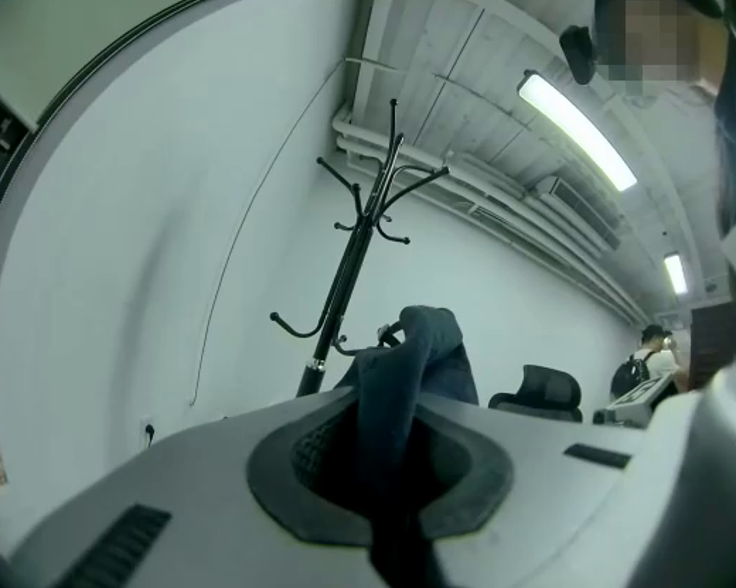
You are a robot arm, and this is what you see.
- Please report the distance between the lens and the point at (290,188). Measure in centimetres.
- around 131.5 cm
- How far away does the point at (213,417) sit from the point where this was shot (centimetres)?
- around 118.9 cm
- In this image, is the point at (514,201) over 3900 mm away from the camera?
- no
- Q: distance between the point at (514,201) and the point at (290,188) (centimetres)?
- around 191.3 cm
